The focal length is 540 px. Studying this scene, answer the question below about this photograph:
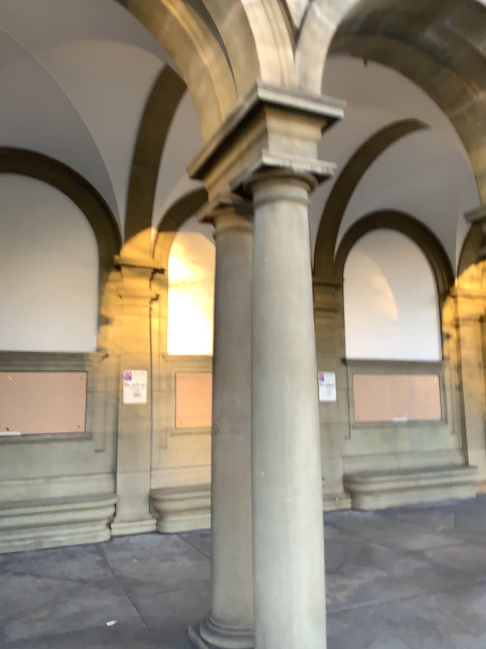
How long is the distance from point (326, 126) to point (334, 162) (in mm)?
222

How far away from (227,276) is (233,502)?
154 centimetres

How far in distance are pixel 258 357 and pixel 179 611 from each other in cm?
235

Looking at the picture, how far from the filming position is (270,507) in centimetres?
301

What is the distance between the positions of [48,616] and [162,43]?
4.50 m

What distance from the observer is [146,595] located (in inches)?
174

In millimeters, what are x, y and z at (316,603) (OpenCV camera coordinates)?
(418, 1601, 3002)

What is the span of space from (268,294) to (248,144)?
39.1 inches

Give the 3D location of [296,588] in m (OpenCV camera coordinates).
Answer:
(0.29, 1.47, 2.91)

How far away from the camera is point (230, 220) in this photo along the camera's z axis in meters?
3.85

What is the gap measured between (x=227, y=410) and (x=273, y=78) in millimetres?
2172

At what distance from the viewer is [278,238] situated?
3.21 m

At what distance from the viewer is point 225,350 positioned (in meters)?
3.74

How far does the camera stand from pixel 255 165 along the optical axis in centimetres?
325

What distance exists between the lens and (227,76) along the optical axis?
378 cm

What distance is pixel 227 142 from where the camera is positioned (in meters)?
3.69

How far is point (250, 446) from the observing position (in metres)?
3.34

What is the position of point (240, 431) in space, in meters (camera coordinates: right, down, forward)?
(-0.01, 0.76, 3.58)
